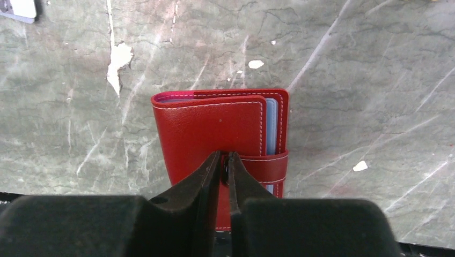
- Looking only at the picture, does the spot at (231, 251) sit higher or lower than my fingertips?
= lower
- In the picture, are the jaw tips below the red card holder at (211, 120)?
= yes
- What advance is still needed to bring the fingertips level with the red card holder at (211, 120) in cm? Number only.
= 0.8
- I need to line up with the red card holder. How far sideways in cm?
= 0.6 left
